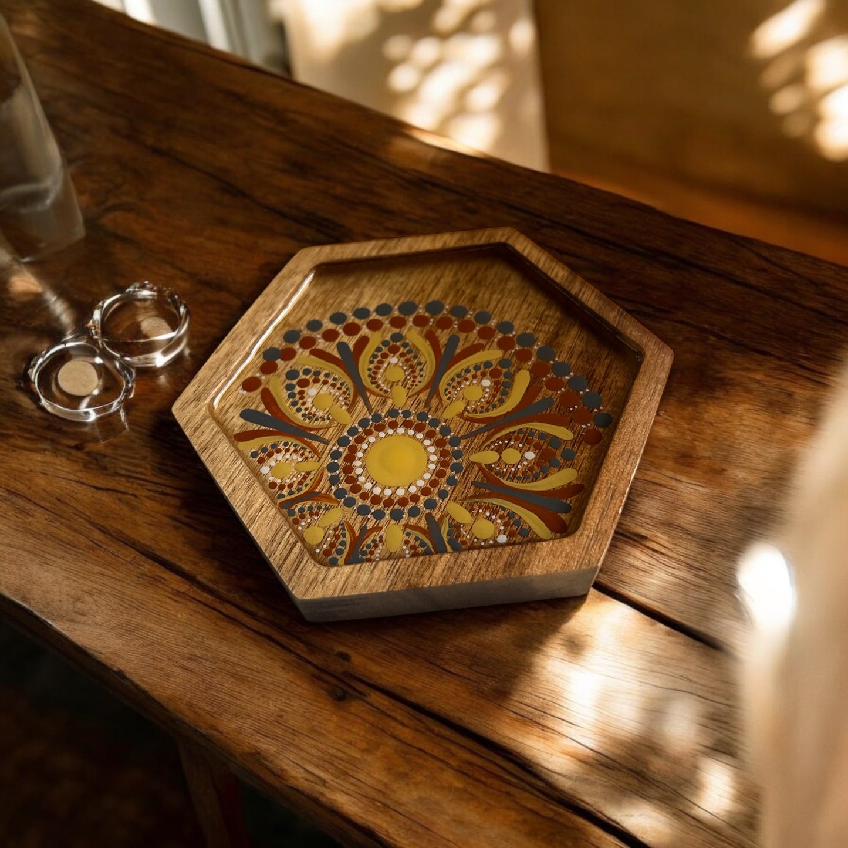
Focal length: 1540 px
Camera distance of the surface at (x=271, y=523)? Reply in plain English.
I'd estimate 0.334 meters.

Could you estimate how much farther the surface at (x=114, y=106) is from the camera than the surface at (x=32, y=544)? Reply in plain English.
The surface at (x=114, y=106) is 0.112 meters farther back.

Give me the depth of the hexagonal wooden tray. Reply in plain English.
It's roughly 0.353 meters from the lens.

What's the camera's distance to the surface at (x=793, y=591)? Reply in plain English.
Roughly 0.332 meters.

